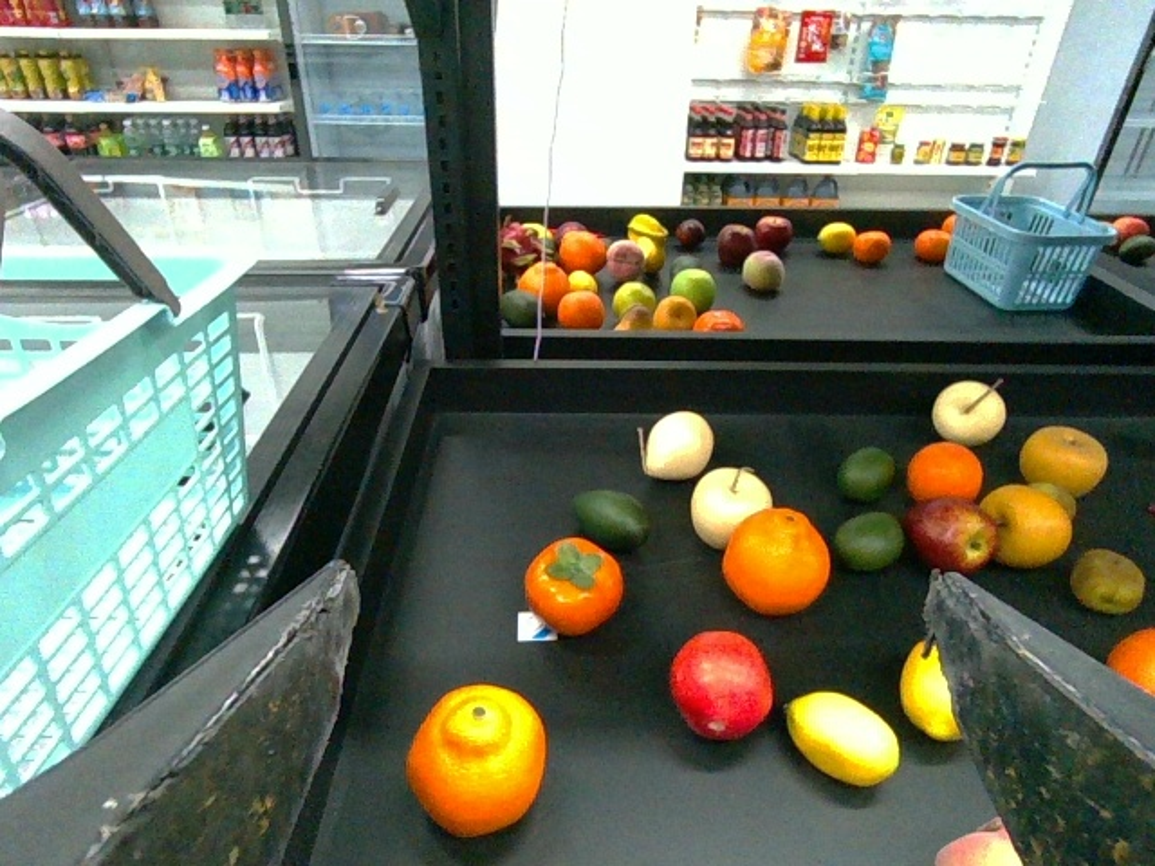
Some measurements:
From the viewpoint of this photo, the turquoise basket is 36.1 cm away.
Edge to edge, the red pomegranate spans 7.9 cm.
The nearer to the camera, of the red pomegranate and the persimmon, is the red pomegranate.
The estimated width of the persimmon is 8.8 cm.
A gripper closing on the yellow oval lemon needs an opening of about 6.0 cm.
